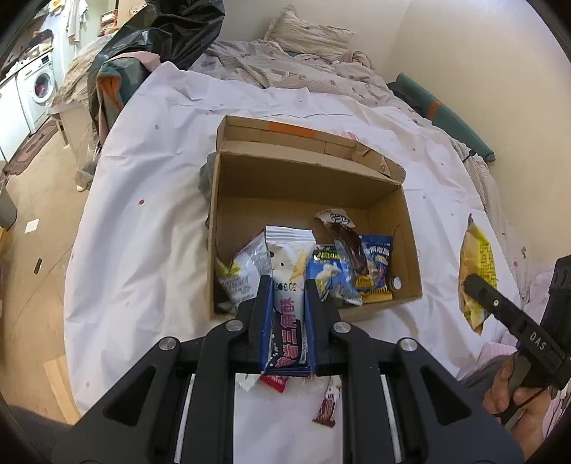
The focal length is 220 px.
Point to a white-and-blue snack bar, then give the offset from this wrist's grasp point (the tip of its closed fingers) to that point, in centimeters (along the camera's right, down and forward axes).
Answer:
(290,286), offset (0.2, -0.6, -2.2)

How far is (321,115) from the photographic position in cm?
63.9

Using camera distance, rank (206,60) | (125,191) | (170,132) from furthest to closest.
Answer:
1. (206,60)
2. (170,132)
3. (125,191)

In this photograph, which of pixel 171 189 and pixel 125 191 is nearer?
pixel 125 191

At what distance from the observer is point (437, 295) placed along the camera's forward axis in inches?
13.89

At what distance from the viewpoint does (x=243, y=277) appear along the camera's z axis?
0.761 feet

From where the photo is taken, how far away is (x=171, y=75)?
0.383 meters

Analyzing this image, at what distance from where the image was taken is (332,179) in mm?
297

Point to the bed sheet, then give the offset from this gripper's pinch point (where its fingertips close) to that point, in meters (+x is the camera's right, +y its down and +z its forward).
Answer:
[143,228], offset (-0.219, -0.035, 0.155)

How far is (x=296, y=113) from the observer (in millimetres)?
623

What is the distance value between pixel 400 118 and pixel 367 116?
0.205 metres

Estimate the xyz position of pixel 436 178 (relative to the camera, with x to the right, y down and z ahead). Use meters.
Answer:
(0.510, -0.171, 0.612)

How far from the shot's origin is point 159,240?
0.287 m

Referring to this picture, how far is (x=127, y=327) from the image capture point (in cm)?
20.4

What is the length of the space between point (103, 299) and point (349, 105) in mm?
916

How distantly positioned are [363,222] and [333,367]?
0.353 m

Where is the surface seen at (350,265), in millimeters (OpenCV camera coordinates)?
(86, 49, 287)

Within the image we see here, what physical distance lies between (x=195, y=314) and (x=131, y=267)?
119 millimetres

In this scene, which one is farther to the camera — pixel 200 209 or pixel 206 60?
pixel 206 60

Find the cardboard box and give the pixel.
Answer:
[214,228]
